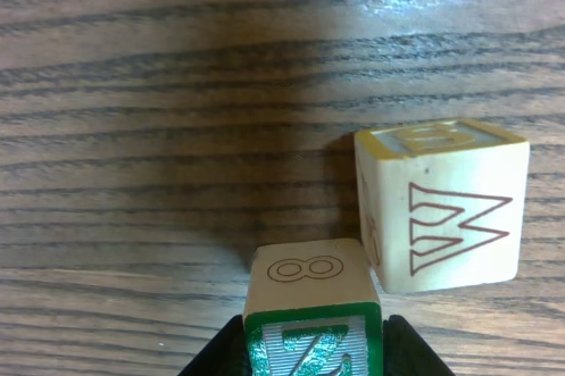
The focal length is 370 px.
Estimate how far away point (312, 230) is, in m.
0.10
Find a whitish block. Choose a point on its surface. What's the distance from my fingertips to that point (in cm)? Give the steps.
Where the fingertips would meet: pixel (308, 335), depth ≈ 9.5 cm
Whitish block: pixel (313, 316), depth ≈ 8.0 cm
Forward = object depth − fingertip depth = 8.0 − 9.5 = -1.5 cm
Right of the fingertips ≈ 0.1 cm
Down from the fingertips ≈ -1.0 cm
Total distance = √(forward² + right² + down²) = √((-1.5)² + 0.1² + (-1.0)²) = 1.8 cm
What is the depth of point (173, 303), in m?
0.11
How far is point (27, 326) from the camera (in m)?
0.11
